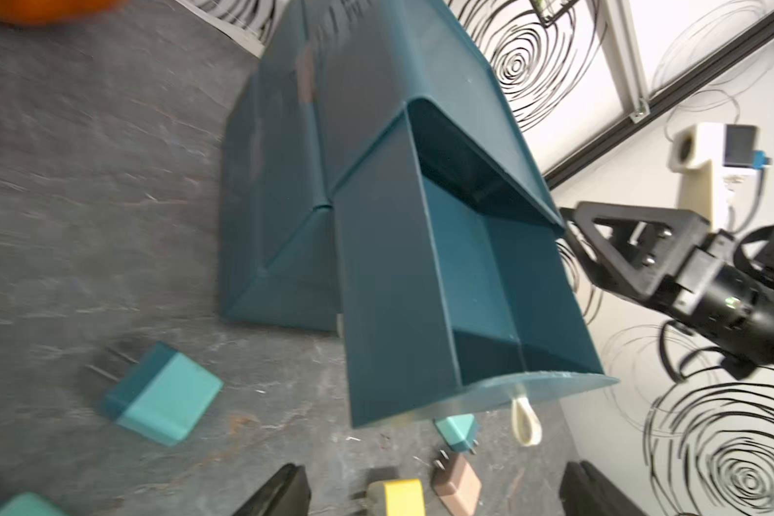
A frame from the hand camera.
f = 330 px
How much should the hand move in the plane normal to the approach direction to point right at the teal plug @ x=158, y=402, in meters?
0.158 m to the left / 0.050 m down
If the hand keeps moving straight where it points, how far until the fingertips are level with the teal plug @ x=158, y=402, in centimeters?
7.9 cm
